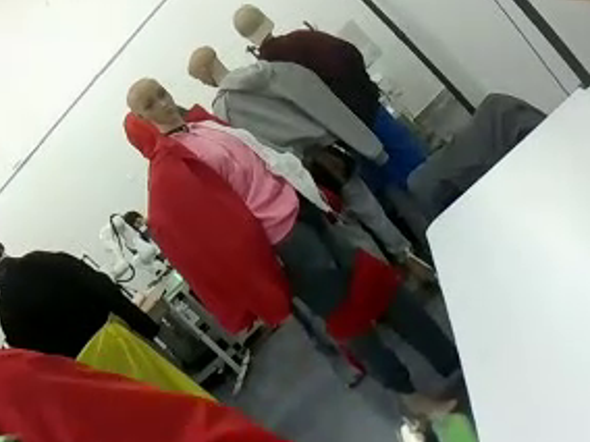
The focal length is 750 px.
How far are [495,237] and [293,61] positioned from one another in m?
2.26

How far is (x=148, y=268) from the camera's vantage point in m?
5.27

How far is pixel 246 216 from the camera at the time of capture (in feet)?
8.24

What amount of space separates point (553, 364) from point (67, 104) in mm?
4556

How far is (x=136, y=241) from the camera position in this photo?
5.26 meters

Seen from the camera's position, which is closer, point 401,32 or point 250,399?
point 401,32

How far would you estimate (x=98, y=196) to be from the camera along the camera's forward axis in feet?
17.25

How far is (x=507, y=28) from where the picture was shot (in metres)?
3.72

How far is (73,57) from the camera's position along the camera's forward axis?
483.7cm

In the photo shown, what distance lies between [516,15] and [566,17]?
268 mm

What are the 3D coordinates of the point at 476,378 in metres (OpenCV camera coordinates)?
(0.274, 0.232, 1.079)

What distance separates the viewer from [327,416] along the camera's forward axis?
3552 mm

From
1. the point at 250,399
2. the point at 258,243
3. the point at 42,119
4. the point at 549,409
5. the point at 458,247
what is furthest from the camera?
the point at 42,119

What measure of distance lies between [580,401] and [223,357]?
4.58 m

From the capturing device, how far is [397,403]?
2.84 m

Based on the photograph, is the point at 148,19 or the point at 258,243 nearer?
the point at 258,243

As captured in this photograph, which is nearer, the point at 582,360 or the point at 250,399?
the point at 582,360

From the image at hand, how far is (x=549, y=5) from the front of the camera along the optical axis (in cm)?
360.7

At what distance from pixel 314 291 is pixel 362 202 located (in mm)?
1069

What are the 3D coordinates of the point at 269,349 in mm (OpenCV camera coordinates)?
(-169, 884, 5093)

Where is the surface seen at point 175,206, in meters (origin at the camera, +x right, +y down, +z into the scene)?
(-0.396, -0.049, 2.471)

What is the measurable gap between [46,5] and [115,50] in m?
0.58

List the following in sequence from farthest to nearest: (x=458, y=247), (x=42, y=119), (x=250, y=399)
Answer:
(x=42, y=119)
(x=250, y=399)
(x=458, y=247)
